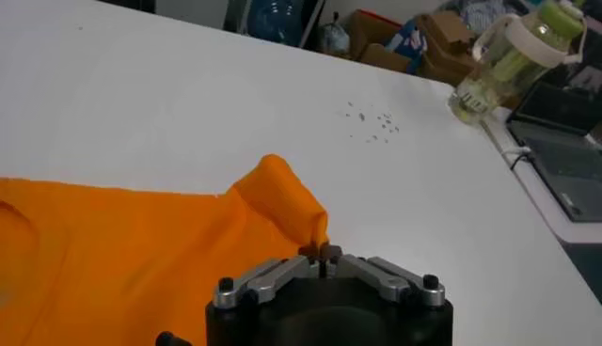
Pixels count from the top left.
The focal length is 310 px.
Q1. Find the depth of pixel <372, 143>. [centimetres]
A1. Roughly 48.6 centimetres

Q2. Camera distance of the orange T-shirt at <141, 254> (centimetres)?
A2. Roughly 27.0 centimetres

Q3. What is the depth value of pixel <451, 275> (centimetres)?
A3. Roughly 39.8 centimetres

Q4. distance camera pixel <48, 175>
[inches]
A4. Roughly 10.7 inches

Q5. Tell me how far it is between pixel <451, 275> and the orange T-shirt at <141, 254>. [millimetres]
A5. Roughly 362 millimetres

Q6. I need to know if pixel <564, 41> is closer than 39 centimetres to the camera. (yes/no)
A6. No

